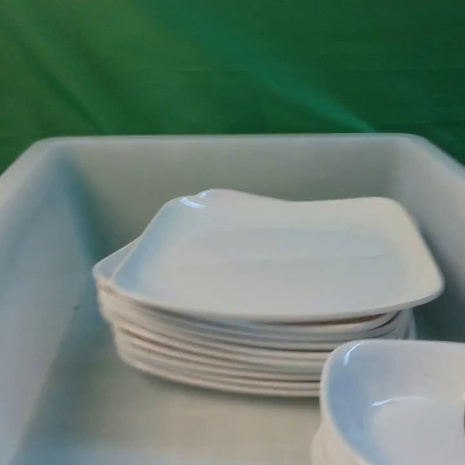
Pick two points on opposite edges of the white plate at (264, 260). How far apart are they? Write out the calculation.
Real span ~ 24.5 cm
Opposite edges: (127, 257), (433, 260)
Span in the image = sqrt((433 - 127)**2 + (260 - 257)**2) = 306 px
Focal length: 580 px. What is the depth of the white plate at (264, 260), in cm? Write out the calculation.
Depth = focal length * real span / span in the image = 580 * 24.5 / 306 = 46.4 cm
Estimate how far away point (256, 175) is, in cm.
64.4
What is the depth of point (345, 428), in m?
0.317
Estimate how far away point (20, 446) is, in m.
0.400
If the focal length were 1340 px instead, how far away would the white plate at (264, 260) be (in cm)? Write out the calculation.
Depth = focal length * real span / span in the image = 1340 * 24.5 / 306 = 107.3 cm
